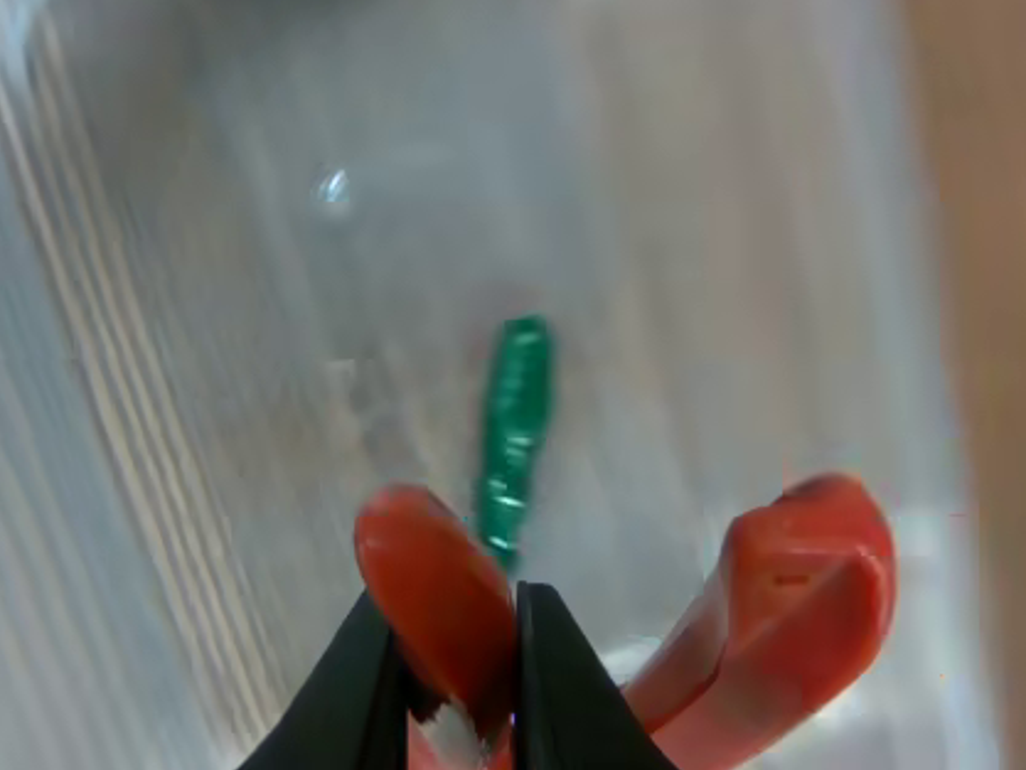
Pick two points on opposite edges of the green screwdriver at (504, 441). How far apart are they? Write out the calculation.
Physical size ≈ 1.8 cm
Edge pixels: (482, 440), (543, 445)
Apparent size = √((543 - 482)² + (445 - 440)²) = 61 px
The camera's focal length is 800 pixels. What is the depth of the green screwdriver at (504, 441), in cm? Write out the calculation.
Distance from the camera = focal length × physical size / apparent size = 800 × 1.8 / 61 = 23.6 cm
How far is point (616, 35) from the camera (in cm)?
22.4
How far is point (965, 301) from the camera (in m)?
0.246
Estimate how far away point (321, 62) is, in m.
0.217
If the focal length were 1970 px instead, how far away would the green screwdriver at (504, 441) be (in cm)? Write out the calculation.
Distance from the camera = focal length × physical size / apparent size = 1970 × 1.8 / 61 = 58.1 cm
